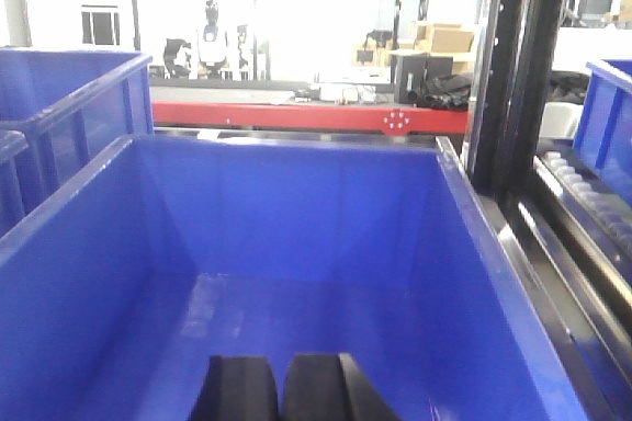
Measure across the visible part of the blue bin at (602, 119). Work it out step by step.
Actual size ≈ 20.4 cm
Edge pixels: (602, 60), (602, 179)
Apparent size = 179 - 60 = 119 px
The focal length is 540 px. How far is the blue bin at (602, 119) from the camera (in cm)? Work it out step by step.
Depth = focal length * actual size / apparent size = 540 * 20.4 / 119 = 92.6 cm
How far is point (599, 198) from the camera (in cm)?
84.3
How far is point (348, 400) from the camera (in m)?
0.096
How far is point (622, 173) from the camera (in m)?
0.875
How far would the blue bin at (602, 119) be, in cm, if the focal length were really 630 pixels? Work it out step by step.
Depth = focal length * actual size / apparent size = 630 * 20.4 / 119 = 108.0 cm
